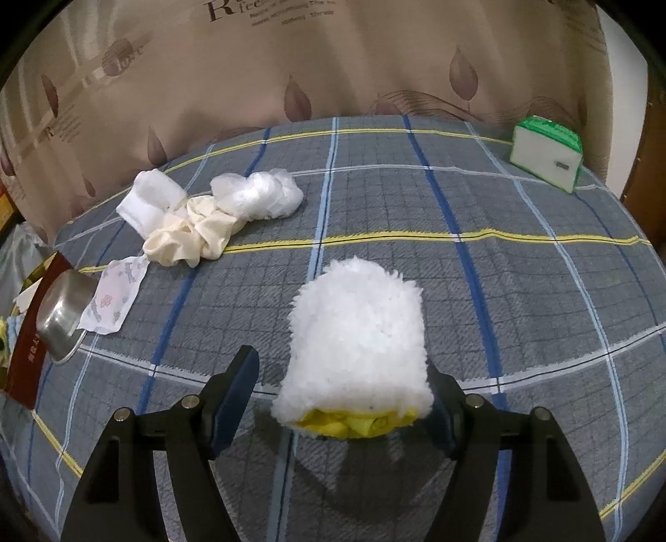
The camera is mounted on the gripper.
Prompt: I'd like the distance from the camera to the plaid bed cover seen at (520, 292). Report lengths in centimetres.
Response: around 13.4 cm

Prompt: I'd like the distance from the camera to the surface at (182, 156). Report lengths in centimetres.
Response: around 37.0 cm

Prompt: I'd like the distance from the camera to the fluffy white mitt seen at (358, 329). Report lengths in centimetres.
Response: around 8.1 cm

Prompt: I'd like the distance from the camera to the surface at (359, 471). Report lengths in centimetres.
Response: around 9.2 cm

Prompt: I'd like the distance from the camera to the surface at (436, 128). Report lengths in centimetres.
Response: around 30.1 cm

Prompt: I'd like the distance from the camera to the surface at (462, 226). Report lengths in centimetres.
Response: around 17.9 cm

